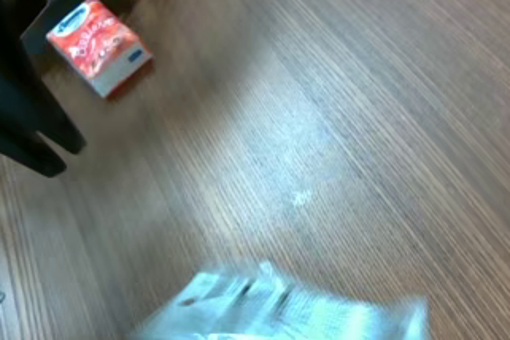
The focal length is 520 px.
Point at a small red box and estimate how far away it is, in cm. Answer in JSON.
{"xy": [96, 45], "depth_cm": 39.1}
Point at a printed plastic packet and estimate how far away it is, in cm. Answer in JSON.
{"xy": [291, 331], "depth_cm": 28.8}
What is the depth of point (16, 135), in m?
0.17
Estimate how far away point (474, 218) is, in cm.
28.8
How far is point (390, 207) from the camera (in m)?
0.30
